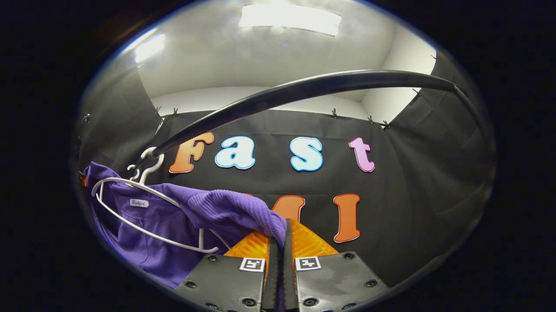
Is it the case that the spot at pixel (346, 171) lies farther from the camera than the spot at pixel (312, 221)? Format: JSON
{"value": true}
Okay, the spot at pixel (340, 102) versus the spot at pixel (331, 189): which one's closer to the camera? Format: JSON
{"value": "spot at pixel (331, 189)"}
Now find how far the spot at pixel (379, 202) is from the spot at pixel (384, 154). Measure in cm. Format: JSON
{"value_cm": 45.1}
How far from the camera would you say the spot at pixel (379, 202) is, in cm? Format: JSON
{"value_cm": 64.9}
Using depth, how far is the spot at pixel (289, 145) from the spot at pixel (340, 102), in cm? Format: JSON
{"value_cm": 198.8}
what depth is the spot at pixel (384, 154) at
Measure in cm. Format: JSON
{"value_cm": 86.2}
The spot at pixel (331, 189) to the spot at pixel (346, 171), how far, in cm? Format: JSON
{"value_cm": 17.4}
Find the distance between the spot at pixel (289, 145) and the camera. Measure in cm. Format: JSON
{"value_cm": 83.1}
